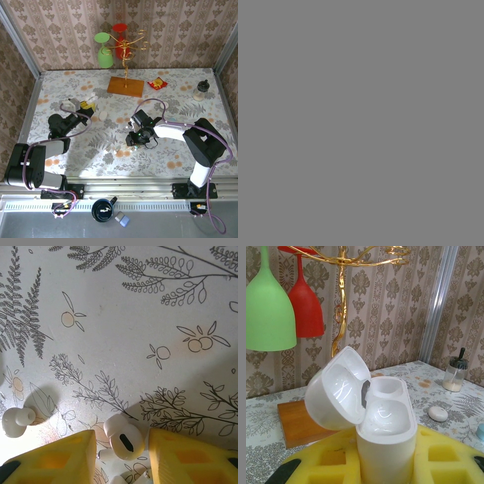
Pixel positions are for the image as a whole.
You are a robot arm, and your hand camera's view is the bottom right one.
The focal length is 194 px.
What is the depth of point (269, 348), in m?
0.30
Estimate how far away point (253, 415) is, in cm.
39.7
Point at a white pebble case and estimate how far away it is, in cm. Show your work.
Position in the image: (439, 414)
Endpoints: (428, 409), (446, 418)
Span in pixels = sqrt((446 - 428)^2 + (418 - 409)^2) = 20 px
Real span ≈ 4.9 cm
Depth = focal length * real span / span in pixels = 194 * 4.9 / 20 = 47.5 cm
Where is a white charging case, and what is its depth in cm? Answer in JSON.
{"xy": [384, 419], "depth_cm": 6.8}
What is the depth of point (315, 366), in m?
0.56
